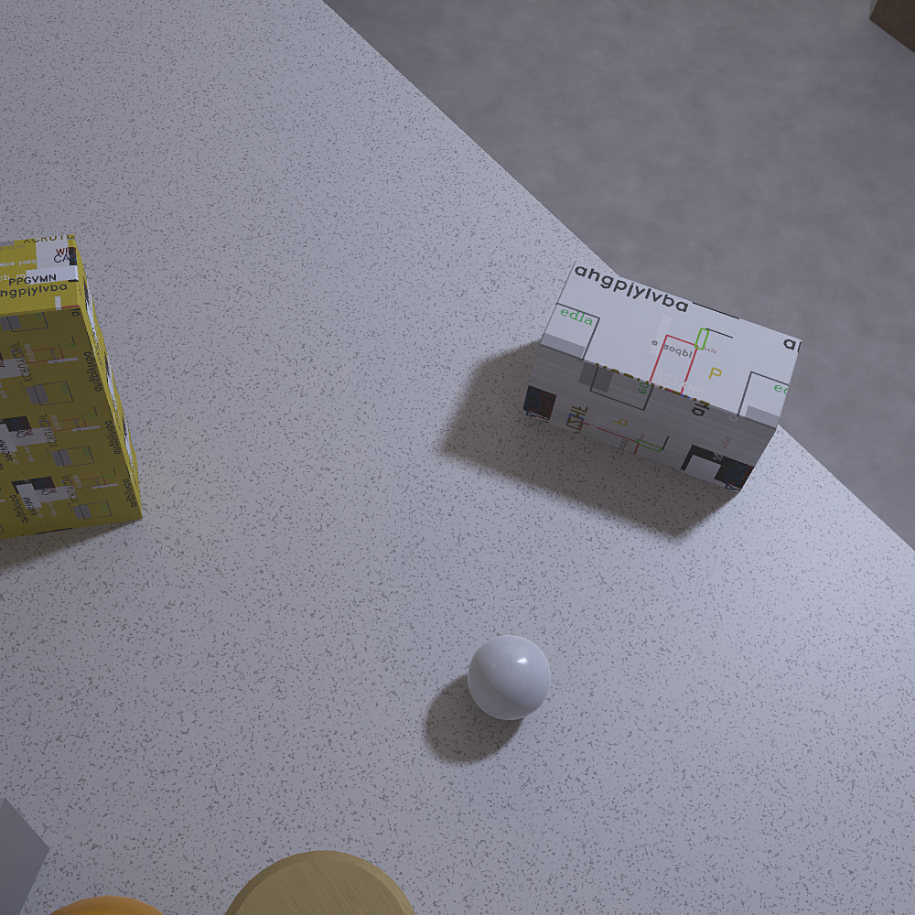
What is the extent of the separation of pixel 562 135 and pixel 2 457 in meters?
1.679

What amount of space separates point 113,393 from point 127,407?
101 mm

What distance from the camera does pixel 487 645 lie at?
0.569 metres

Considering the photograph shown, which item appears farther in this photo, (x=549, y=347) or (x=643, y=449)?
(x=643, y=449)

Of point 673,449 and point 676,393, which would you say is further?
point 673,449

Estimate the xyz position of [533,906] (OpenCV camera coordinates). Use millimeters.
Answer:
(34, 201, 541)

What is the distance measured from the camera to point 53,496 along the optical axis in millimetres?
585

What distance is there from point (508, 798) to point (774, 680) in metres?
0.150

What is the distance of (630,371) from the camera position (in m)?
0.615

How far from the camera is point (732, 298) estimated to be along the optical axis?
192.8 cm

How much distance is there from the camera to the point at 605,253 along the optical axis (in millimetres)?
1953

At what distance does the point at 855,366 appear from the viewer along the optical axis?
1.879 m

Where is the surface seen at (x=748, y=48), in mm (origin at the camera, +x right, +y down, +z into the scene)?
(540, -762, 2241)

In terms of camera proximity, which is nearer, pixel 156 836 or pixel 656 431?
pixel 156 836

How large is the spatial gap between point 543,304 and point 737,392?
150 mm

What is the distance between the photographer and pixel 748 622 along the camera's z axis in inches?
24.48

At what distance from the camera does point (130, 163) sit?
746 mm
